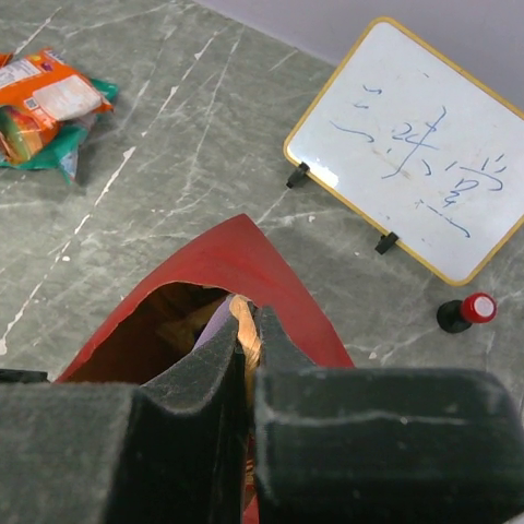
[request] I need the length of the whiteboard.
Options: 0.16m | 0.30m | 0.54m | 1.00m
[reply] 0.30m
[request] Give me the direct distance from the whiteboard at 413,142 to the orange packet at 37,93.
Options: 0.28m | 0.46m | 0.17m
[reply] 0.46m
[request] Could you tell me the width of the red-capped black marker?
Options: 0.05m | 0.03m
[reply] 0.03m
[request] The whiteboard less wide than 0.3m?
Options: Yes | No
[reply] Yes
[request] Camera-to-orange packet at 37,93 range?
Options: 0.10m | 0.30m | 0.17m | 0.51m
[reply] 0.51m
